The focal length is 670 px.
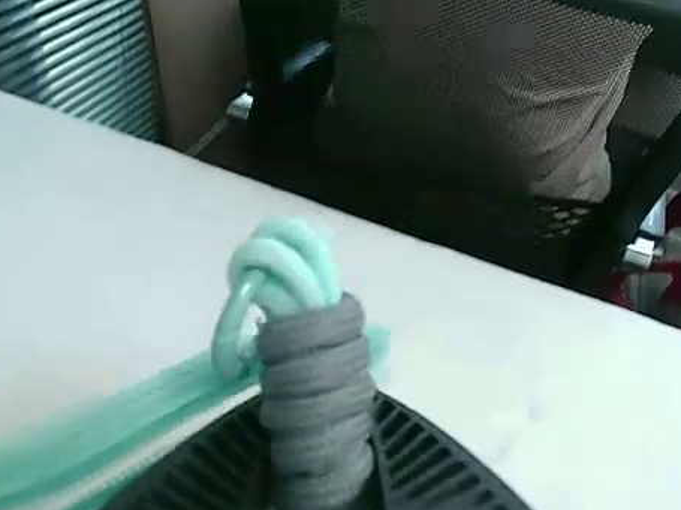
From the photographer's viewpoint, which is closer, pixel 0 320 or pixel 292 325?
pixel 292 325

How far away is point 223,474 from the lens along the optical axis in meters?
0.104

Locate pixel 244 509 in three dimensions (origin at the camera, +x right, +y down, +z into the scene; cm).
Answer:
(-1.4, 3.7, 9.7)

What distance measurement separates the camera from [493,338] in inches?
17.21

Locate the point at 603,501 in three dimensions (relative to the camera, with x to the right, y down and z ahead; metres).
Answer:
(0.145, 0.136, 0.363)

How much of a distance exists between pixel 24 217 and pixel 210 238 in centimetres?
11.9

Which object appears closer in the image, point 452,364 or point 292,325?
point 292,325

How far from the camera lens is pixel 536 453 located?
37.7cm

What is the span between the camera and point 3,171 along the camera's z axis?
0.476m

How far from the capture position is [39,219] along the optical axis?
17.63 inches

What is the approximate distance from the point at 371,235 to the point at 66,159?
0.744 feet

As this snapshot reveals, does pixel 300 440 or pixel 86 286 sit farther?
pixel 86 286

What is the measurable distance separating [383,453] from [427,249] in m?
0.389

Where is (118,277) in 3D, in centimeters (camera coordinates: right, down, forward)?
(-13.7, 1.4, 42.1)

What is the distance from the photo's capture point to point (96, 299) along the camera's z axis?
1.335 feet

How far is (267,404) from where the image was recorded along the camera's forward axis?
0.114 meters

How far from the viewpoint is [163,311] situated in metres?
0.408

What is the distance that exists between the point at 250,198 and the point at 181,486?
408 mm

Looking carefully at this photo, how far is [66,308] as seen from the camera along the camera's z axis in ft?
1.307

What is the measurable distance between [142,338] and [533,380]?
0.238m

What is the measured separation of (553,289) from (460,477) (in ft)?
1.323
